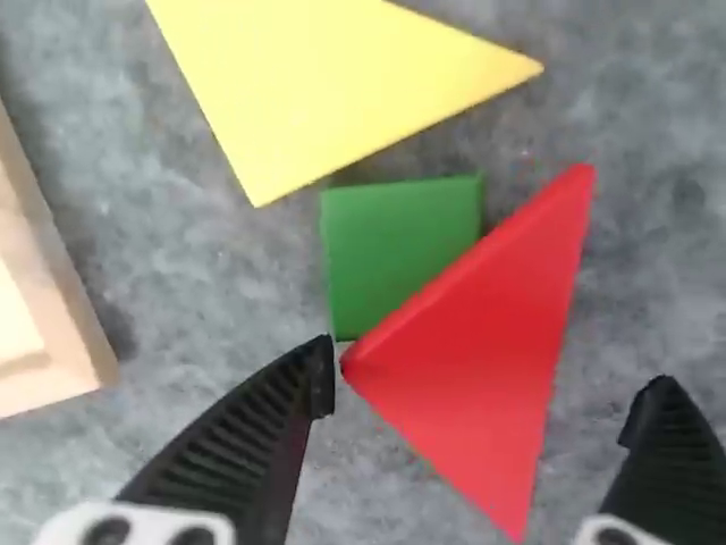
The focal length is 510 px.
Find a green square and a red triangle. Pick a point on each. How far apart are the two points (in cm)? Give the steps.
Green square: pixel (398, 249), depth ≈ 11.6 cm
Red triangle: pixel (489, 363), depth ≈ 11.1 cm
Offset across the image ≈ 3.1 cm
Depth offset = 11.6 − 11.1 = 0.5 cm
Straight-line distance = √(offset across the image² + depth offset²) = √(3.1² + 0.5²) = 3.1 cm
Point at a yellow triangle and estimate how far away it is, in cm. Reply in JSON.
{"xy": [329, 81], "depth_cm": 10.8}
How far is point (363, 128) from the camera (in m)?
0.110
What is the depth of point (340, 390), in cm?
13.4
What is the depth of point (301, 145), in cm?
11.2
